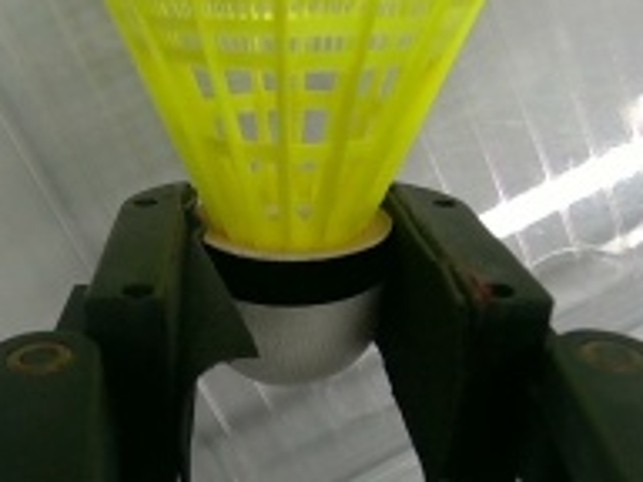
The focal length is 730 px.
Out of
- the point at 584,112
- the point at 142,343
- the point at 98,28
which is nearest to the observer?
the point at 142,343

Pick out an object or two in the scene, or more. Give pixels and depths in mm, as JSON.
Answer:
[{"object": "yellow shuttlecock", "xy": [299, 48], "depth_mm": 83}]

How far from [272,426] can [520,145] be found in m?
0.079

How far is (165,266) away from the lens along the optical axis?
0.086m

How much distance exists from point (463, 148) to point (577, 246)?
0.035m

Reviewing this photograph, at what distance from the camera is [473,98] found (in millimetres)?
151

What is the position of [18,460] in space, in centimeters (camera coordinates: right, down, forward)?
(-2.6, 1.9, 5.9)

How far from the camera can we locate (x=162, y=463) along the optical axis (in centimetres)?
8.2

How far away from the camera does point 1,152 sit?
0.432 ft

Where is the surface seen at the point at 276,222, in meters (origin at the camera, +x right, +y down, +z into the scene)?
(-0.006, -0.002, 0.096)

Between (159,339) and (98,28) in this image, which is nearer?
(159,339)

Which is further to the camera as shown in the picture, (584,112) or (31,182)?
(584,112)

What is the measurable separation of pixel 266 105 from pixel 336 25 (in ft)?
0.040

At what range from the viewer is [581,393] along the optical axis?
0.243 ft

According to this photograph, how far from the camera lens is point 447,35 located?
88mm

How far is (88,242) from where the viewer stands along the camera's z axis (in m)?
0.138

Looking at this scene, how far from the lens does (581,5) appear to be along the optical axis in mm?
153
